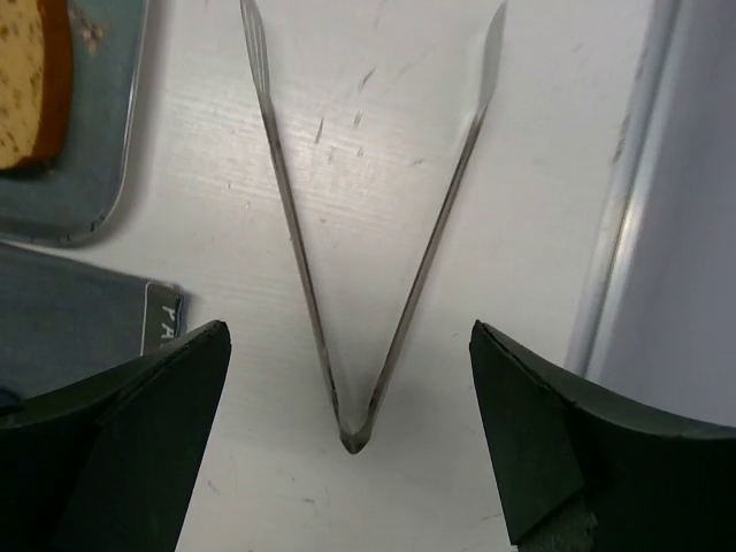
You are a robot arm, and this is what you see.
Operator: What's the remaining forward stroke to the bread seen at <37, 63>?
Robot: approximately 6.3 in
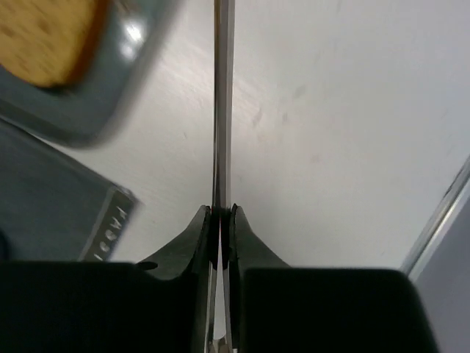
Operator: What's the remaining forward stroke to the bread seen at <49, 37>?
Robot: approximately 5.6 in
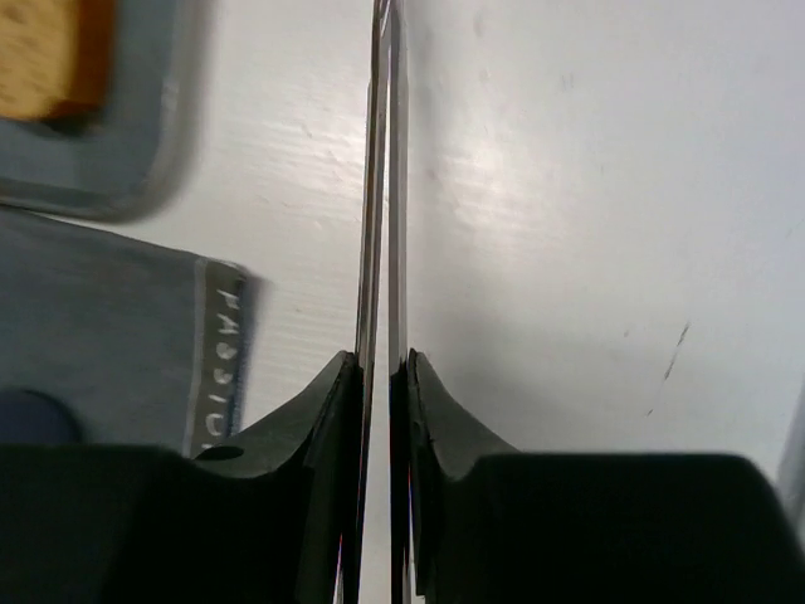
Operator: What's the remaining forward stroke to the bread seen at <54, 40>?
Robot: approximately 5.5 in
